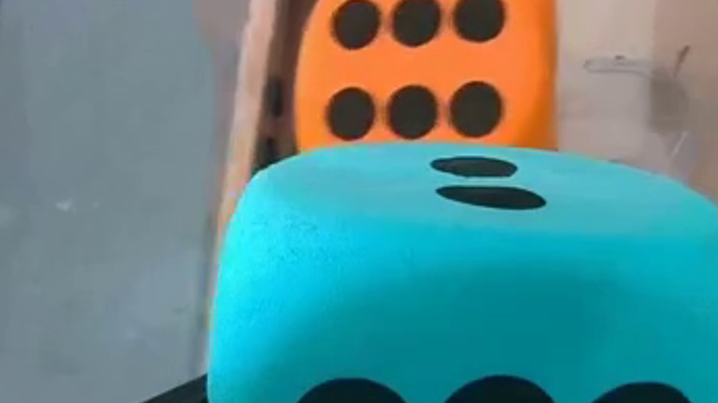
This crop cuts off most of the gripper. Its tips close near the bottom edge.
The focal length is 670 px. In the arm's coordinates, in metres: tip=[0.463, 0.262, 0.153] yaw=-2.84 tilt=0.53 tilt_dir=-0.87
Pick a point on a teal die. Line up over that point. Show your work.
Teal die: pixel (492, 372)
Spot straight below the gripper: (485, 395)
Offset right in the picture ≈ 0.004 m
Offset up in the picture ≈ 0.004 m
Picture right, in the arm's axes = (cos(yaw), sin(yaw)) = (cos(-2.84), sin(-2.84)) = (-0.955, -0.297)
Picture up, in the arm's axes = (-sin(yaw), cos(yaw)) = (0.297, -0.955)
Move = offset right × picture right + offset up × picture up = 0.004 × (-0.955, -0.297) + 0.004 × (0.297, -0.955) = (-0.003, -0.005) m
Goal = tip + move = (0.463, 0.262) + (-0.003, -0.005) = (0.460, 0.257) m
Distance to move = √((-0.003)² + (-0.005)²) = 0.006 m
Lined up before the move (within 0.02 m)? 0.006 < 0.02, so yes
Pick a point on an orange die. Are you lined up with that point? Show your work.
Orange die: pixel (428, 40)
Spot straight below the gripper: (485, 395)
Offset right in the picture ≈ -0.026 m
Offset up in the picture ≈ 0.102 m
Picture right, in the arm's axes = (cos(yaw), sin(yaw)) = (cos(-2.84), sin(-2.84)) = (-0.955, -0.297)
Picture up, in the arm's axes = (-sin(yaw), cos(yaw)) = (0.297, -0.955)
Move = offset right × picture right + offset up × picture up = -0.026 × (-0.955, -0.297) + 0.102 × (0.297, -0.955) = (0.055, -0.090) m
Goal = tip + move = (0.463, 0.262) + (0.055, -0.090) = (0.518, 0.172) m
Distance to move = √(0.055² + (-0.090)²) = 0.105 m
Lined up (within 0.02 m)? 0.105 ≥ 0.02, so no
